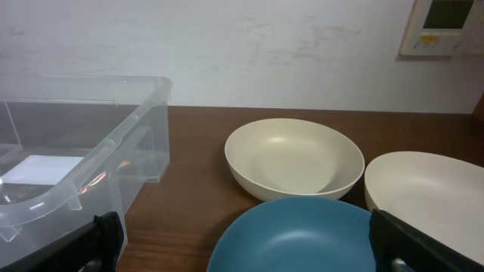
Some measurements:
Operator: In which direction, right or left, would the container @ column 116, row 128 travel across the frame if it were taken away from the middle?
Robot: left
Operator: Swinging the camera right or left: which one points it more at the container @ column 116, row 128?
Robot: left
